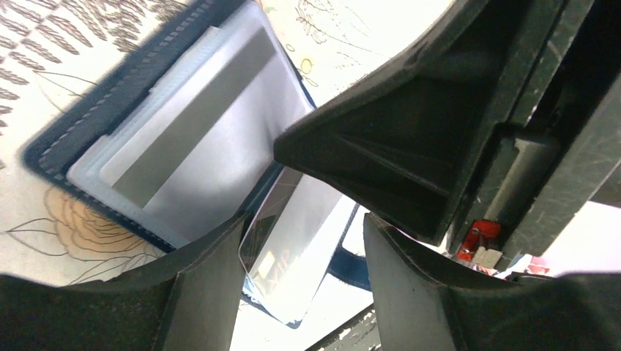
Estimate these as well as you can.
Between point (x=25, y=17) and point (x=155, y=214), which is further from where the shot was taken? point (x=155, y=214)
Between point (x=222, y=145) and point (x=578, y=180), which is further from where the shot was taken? point (x=222, y=145)
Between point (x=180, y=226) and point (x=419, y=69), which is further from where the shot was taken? point (x=180, y=226)
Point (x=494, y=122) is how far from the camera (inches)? 3.0 inches
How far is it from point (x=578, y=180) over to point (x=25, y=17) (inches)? 5.9 inches
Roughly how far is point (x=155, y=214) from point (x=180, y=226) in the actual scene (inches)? 0.5 inches
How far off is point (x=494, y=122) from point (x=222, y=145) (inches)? 3.9 inches
